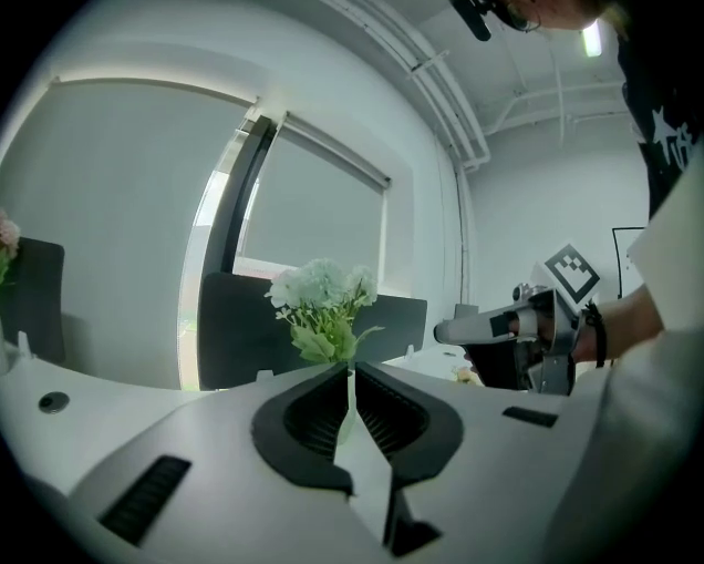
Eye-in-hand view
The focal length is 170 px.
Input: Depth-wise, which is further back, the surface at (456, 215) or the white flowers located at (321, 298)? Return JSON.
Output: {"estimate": "surface at (456, 215)"}
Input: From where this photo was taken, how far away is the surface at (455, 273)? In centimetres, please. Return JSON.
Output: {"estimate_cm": 132.9}
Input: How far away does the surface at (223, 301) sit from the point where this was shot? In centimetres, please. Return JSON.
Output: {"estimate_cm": 26.1}
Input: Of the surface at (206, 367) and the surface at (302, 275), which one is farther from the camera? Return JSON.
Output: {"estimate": "surface at (206, 367)"}
